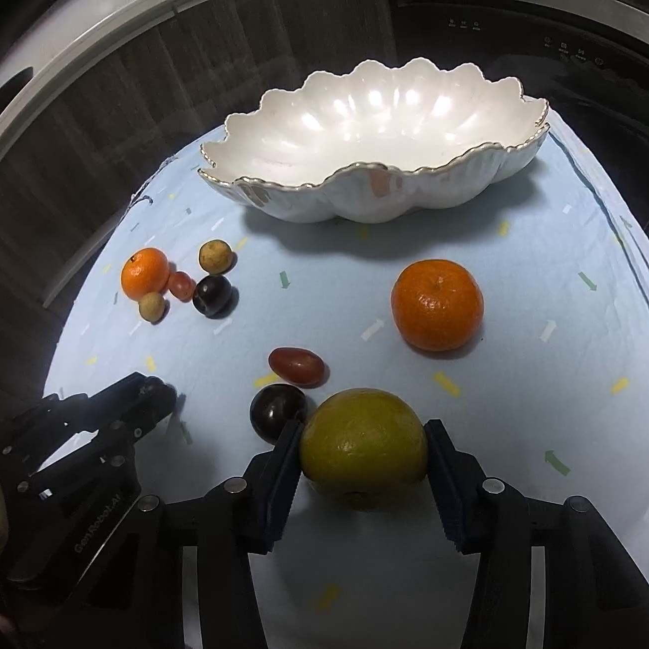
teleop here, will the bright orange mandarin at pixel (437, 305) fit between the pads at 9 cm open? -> yes
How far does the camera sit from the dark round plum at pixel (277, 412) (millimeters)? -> It's roughly 129 mm from the lens.
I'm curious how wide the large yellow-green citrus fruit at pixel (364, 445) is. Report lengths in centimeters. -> Something like 4.3 cm.
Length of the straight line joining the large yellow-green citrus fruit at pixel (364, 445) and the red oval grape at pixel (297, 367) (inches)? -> That's roughly 2.6 in.
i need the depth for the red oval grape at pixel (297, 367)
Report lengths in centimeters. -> Looks like 14.7 cm.
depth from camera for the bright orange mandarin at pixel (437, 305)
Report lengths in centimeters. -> It's 13.0 cm away.
